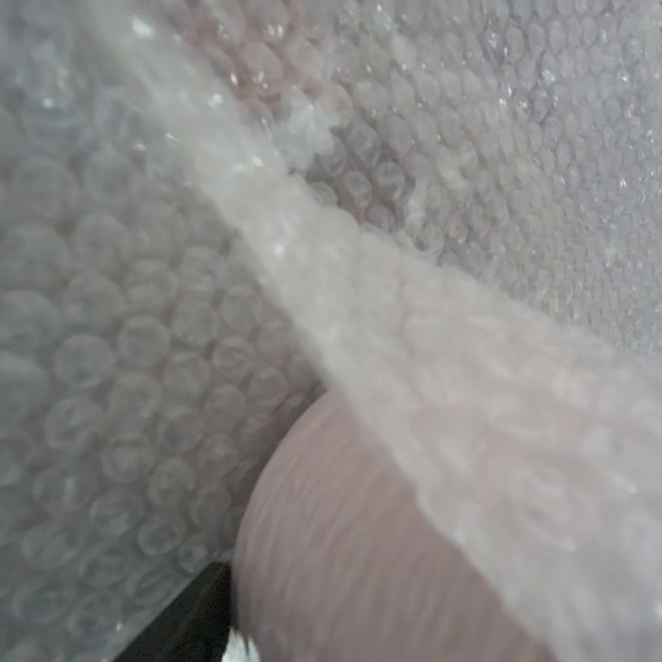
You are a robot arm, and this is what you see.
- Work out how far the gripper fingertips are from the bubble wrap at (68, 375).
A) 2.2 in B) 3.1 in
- B
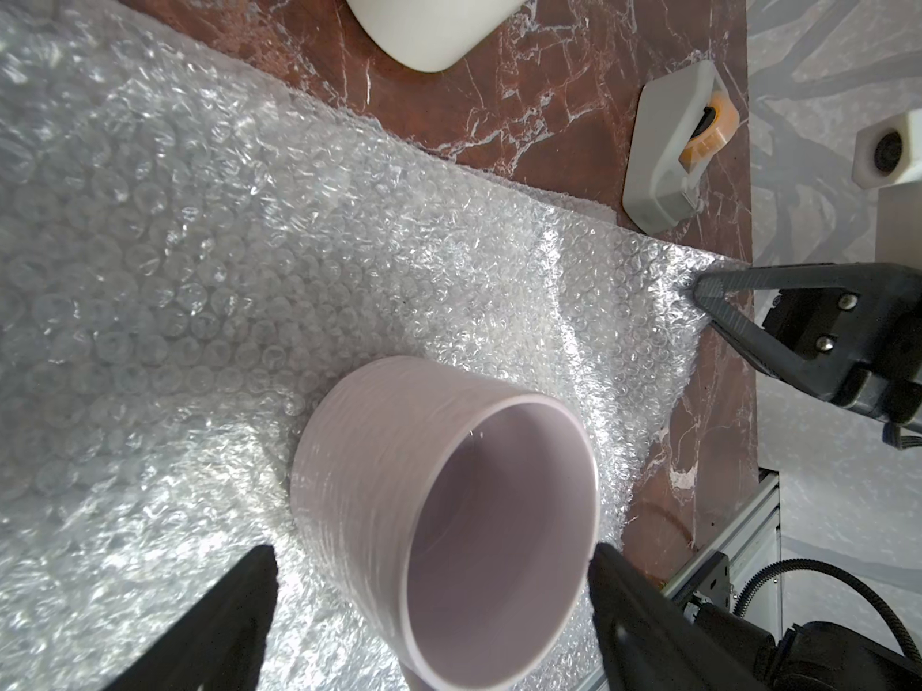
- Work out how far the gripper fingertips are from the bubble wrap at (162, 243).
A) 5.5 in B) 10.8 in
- A
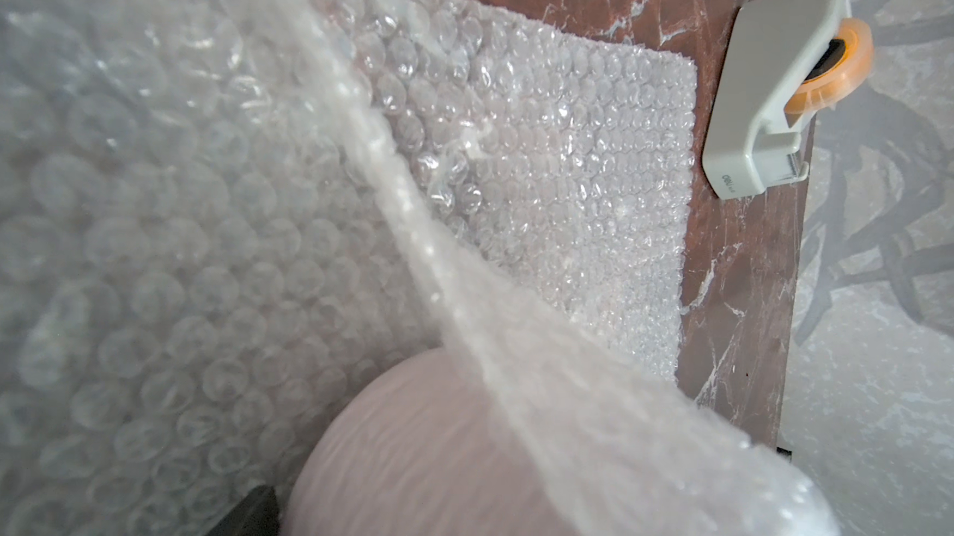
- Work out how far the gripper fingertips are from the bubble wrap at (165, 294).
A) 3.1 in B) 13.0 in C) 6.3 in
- A
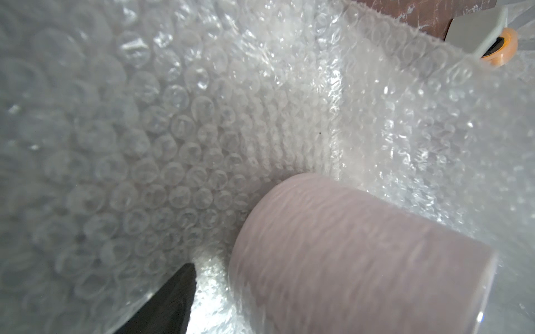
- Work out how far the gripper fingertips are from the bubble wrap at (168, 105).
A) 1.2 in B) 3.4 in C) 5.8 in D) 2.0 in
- B
